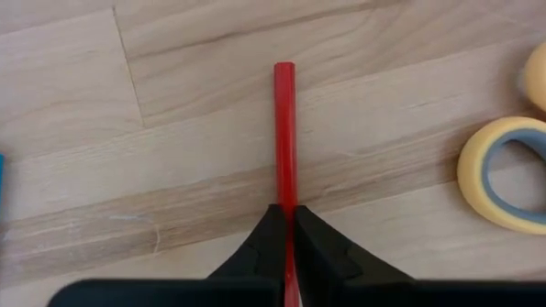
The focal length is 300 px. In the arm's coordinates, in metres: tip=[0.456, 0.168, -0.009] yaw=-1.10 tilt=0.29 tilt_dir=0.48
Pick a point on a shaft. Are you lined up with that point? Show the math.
Shaft: at (284, 207)
Where the gripper would land: (286, 216)
Error right in the picture: about 0.000 m
Error up in the picture: about 0.004 m
Picture right, in the arm's axes = (cos(yaw), sin(yaw)) = (cos(-1.10), sin(-1.10)) = (0.454, -0.891)
Picture up, in the arm's axes = (-sin(yaw), cos(yaw)) = (0.891, 0.454)
Move = error right * picture right + error up * picture up = 0.000 * (0.454, -0.891) + 0.004 * (0.891, 0.454) = (0.004, 0.002) m
Target = tip + move = (0.456, 0.168) + (0.004, 0.002) = (0.460, 0.170) m
Length of the move = sqrt(0.004^2 + 0.002^2) = 0.004 m
Lined up (within 0.02 m)? 0.004 < 0.02, so yes
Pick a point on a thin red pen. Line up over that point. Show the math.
Thin red pen: at (284, 137)
Where the gripper would land: (286, 216)
Error right in the picture: about -0.001 m
Error up in the picture: about 0.029 m
Picture right, in the arm's axes = (cos(yaw), sin(yaw)) = (cos(-1.10), sin(-1.10)) = (0.454, -0.891)
Picture up, in the arm's axes = (-sin(yaw), cos(yaw)) = (0.891, 0.454)
Move = error right * picture right + error up * picture up = -0.001 * (0.454, -0.891) + 0.029 * (0.891, 0.454) = (0.025, 0.014) m
Target = tip + move = (0.456, 0.168) + (0.025, 0.014) = (0.481, 0.182) m
Length of the move = sqrt(0.025^2 + 0.014^2) = 0.029 m
Lined up before moving (within 0.02 m)? 0.029 >= 0.02, so no
